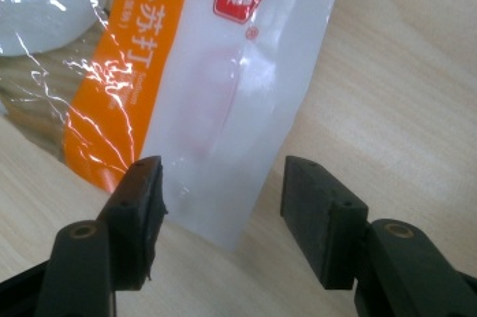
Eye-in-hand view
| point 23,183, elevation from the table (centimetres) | 0.0 |
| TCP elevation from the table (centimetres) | 1.9 |
